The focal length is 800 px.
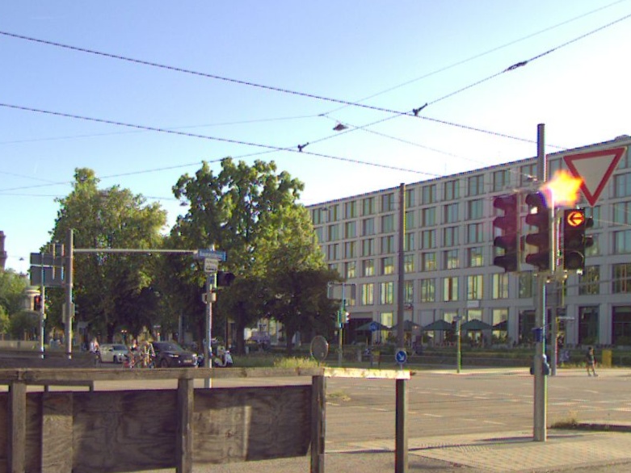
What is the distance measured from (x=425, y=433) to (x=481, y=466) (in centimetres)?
287

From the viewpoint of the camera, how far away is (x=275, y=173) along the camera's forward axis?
2776 inches

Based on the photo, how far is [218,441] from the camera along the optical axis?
21.5 ft

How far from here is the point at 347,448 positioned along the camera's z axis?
9749 millimetres

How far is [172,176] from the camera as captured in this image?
66534mm

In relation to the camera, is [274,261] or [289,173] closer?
[274,261]

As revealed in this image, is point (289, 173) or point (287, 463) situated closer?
point (287, 463)

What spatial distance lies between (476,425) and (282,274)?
1832 inches

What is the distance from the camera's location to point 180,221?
66.9 m

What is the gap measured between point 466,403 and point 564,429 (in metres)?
5.49

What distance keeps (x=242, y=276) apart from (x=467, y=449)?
2087 inches

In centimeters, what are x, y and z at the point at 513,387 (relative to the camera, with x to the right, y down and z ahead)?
(563, 428, 2411)

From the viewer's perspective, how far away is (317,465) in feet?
27.2

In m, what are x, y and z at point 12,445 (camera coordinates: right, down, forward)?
(-2.13, 1.41, 5.26)

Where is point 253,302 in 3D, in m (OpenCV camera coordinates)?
(-4.97, 4.92, 62.12)

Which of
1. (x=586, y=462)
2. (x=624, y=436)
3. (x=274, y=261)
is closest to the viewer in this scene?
(x=586, y=462)

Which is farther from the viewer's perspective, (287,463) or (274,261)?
(274,261)

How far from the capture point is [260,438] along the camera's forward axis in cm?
685

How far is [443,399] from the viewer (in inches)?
750

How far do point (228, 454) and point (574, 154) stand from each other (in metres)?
7.41

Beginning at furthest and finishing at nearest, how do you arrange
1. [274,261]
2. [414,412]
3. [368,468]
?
[274,261]
[414,412]
[368,468]

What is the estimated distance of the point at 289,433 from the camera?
7.08 meters

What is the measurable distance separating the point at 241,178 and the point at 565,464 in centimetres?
5866
